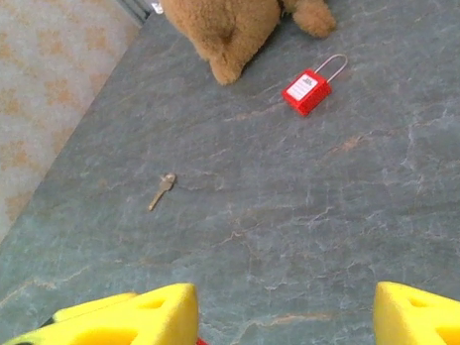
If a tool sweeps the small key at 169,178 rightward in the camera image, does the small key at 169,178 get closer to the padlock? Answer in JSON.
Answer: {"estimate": "yes"}
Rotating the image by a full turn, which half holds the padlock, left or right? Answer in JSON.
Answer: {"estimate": "right"}
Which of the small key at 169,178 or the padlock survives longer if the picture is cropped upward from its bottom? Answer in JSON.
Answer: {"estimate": "the padlock"}
